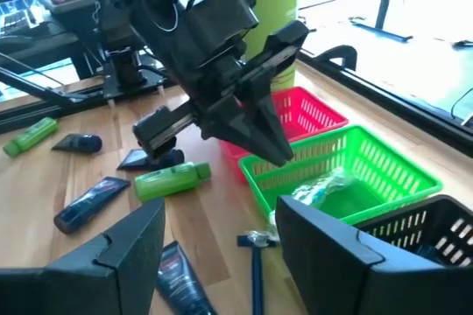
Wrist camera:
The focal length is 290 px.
For a person standing where the camera is and facing the same way, which hand, right or left, is farther from the green basket at x=394, y=184?
=> left
Is there more horizontal room between the green basket at x=394, y=184 and the left edge of the photo than between it and the right edge?
=> yes
